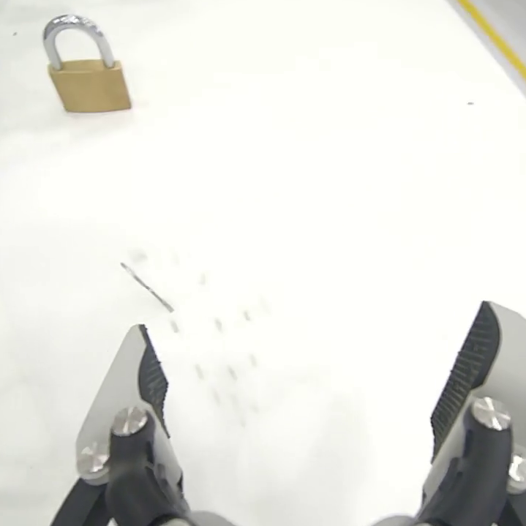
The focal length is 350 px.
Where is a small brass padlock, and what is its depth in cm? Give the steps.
Location: (87, 85)
Endpoints: (71, 15), (96, 112)
Size in the image = √((96 − 71)² + (112 − 15)²) = 100 px
Real size ≈ 6.0 cm
Depth = focal length × real size ÷ size in the image = 350 × 6.0 ÷ 100 = 21.0 cm
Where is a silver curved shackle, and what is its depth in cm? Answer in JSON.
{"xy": [67, 21], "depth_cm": 19.1}
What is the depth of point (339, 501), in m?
0.188
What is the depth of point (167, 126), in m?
0.253
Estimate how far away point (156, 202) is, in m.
0.230
